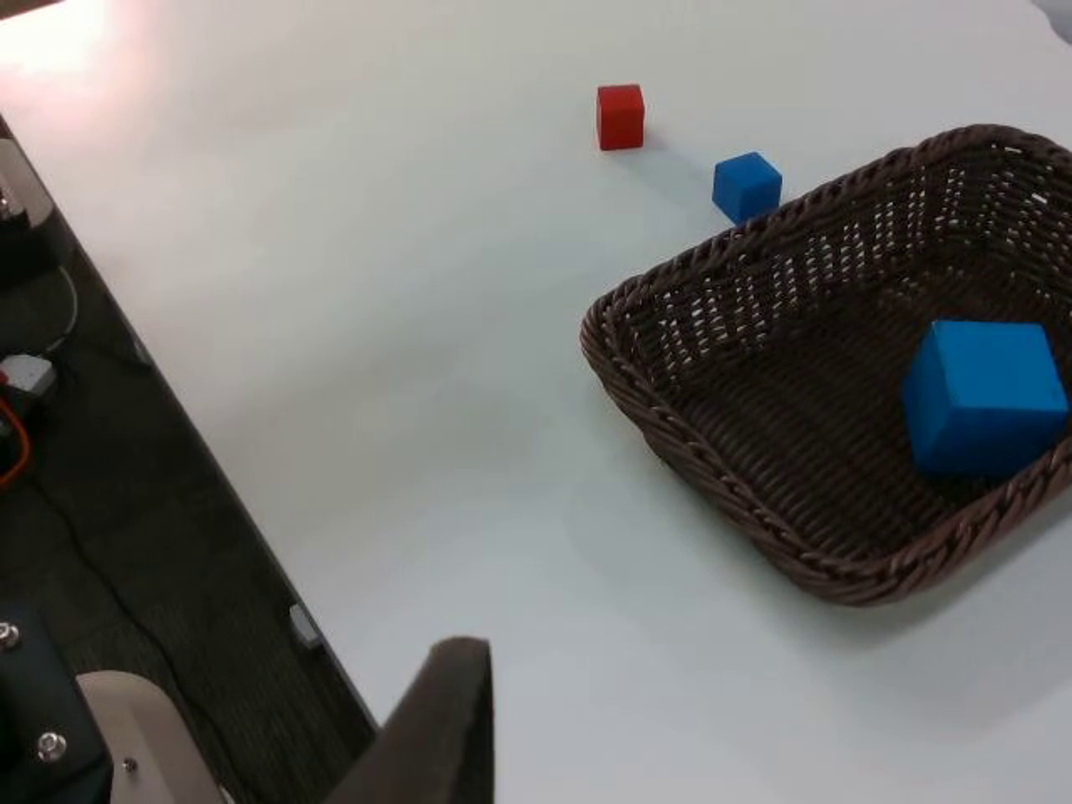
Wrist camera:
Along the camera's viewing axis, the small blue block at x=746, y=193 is 60cm out.
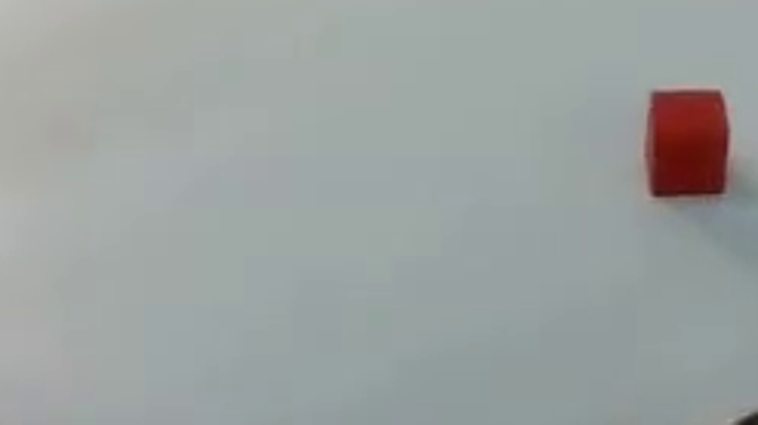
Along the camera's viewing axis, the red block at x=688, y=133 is 70cm out.
